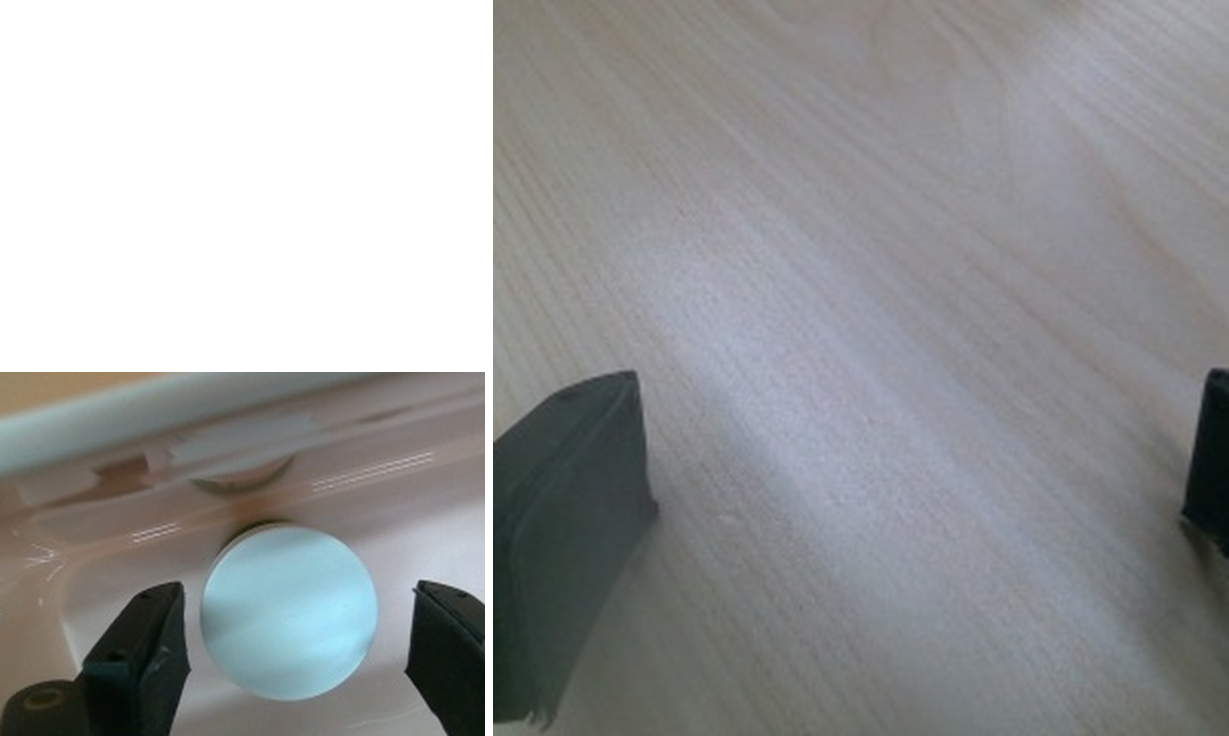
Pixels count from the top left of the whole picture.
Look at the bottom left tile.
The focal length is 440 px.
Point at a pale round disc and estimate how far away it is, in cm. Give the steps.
Position in the image: (289, 611)
Edges: (208, 577), (369, 648)
Span in pixels = sqrt((369 - 208)^2 + (648 - 577)^2) = 176 px
Real span: about 4.0 cm
Depth = focal length * real span / span in pixels = 440 * 4.0 / 176 = 10.0 cm
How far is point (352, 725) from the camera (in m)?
0.163
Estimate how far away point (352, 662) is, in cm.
10.1
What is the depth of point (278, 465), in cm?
14.2
